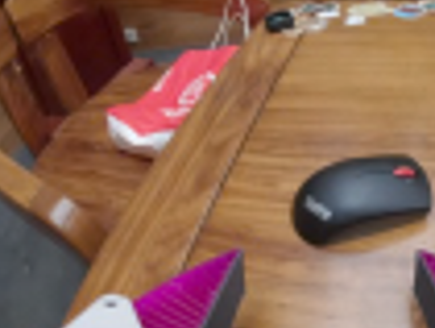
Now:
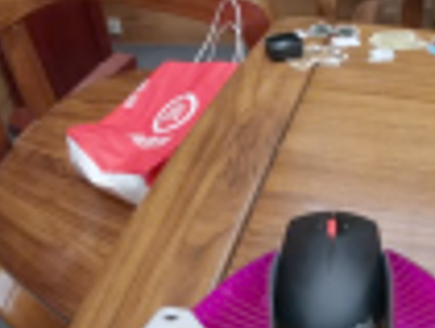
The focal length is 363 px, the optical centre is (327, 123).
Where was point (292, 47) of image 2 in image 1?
[285, 21]
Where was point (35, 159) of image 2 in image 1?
[74, 145]
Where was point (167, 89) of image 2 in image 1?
[189, 72]
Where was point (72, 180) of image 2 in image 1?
[110, 153]
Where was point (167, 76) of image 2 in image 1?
[188, 63]
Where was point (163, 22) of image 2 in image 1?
[177, 27]
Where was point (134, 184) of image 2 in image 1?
[168, 139]
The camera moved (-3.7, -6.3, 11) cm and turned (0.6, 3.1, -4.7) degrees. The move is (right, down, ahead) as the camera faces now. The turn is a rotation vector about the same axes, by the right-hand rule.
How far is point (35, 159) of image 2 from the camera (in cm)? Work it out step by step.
Same point in image 1: (74, 145)
Lens distortion: too large to triangulate
Depth ~ 51.5 cm
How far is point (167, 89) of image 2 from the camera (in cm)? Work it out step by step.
Same point in image 1: (189, 72)
Lens distortion: too large to triangulate
Depth ~ 58.9 cm
